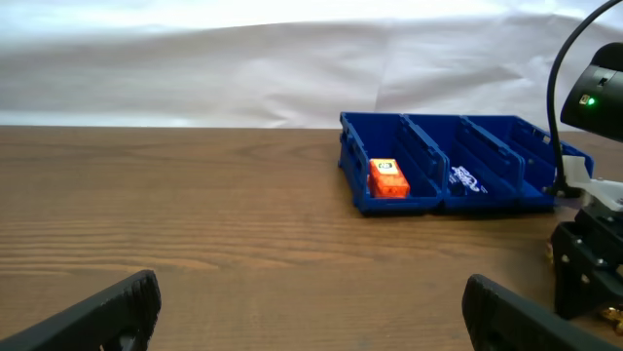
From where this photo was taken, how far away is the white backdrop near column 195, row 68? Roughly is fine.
55 cm
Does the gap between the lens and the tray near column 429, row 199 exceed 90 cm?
no
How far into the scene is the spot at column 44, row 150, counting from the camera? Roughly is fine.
50 cm
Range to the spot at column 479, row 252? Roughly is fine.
36 cm
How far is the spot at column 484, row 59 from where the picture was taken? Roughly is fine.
58 cm
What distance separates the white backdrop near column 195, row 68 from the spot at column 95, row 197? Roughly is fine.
27 cm
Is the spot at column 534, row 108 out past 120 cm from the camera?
no
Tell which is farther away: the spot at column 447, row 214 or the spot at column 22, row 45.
the spot at column 22, row 45
